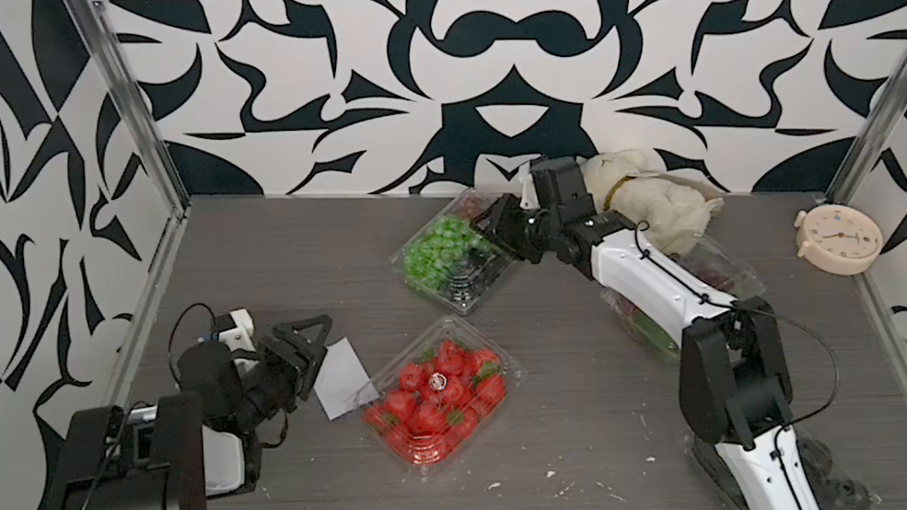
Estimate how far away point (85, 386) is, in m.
1.011
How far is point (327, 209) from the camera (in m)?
1.244
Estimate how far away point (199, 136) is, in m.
1.167
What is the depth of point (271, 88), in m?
1.096
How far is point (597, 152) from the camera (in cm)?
120.2
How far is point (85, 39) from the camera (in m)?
0.994
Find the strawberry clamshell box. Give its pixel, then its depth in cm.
(452, 388), 90.7 cm
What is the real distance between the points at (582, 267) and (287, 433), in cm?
40.8
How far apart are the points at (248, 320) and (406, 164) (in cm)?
44.4
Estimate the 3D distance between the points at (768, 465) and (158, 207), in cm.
106.9
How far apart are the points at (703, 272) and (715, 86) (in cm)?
31.3
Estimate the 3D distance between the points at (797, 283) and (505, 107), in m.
0.557
